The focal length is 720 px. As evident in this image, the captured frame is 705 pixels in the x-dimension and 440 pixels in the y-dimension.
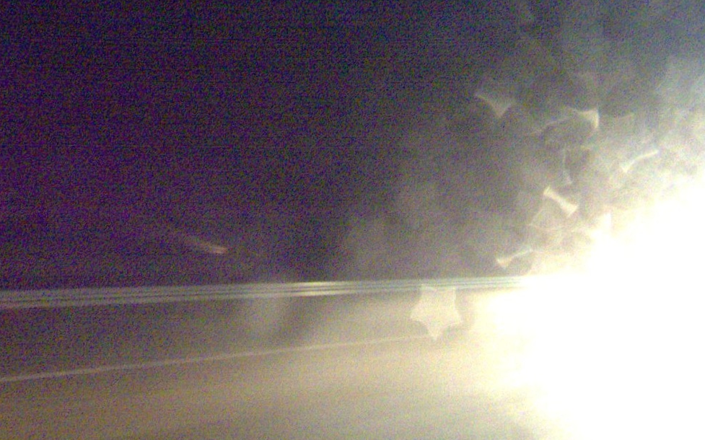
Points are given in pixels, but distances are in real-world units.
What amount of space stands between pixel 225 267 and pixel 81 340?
11085 millimetres

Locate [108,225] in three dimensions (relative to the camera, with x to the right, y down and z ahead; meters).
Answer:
(-8.31, 0.20, 24.42)

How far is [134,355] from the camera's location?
9.42m

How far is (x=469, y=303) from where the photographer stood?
18914mm

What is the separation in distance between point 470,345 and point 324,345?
2.30 metres

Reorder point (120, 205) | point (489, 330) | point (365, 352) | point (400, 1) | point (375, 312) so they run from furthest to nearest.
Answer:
point (120, 205) → point (375, 312) → point (489, 330) → point (365, 352) → point (400, 1)

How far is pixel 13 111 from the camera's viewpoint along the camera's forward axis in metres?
26.5

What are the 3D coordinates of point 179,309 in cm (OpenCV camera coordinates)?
(-337, 168, 1390)

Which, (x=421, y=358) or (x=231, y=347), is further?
(x=231, y=347)

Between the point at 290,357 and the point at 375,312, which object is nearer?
the point at 290,357

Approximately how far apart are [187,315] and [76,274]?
505 centimetres

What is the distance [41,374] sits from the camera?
8.39m

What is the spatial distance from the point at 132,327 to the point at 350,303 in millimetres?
6626

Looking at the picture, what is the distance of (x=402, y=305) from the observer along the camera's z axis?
1757 cm

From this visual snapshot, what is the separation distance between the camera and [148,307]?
16370mm

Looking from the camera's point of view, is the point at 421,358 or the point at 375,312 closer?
the point at 421,358

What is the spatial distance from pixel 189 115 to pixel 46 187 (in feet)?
55.7

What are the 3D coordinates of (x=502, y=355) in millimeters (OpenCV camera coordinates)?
(2100, 1836, 9960)

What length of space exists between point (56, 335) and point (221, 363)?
4367 mm

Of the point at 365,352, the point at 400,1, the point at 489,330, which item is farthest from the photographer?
the point at 489,330

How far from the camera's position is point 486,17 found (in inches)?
51.2

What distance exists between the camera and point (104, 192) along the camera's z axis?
2636cm

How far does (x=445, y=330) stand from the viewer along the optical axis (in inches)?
511
